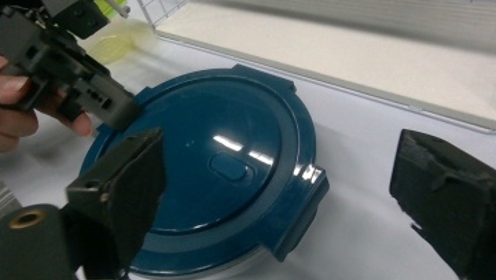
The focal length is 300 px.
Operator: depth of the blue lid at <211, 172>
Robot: About 0.17 m.
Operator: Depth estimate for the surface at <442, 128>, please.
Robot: About 0.23 m.
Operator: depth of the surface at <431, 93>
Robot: About 0.24 m.
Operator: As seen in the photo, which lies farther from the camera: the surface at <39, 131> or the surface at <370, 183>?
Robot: The surface at <39, 131>.
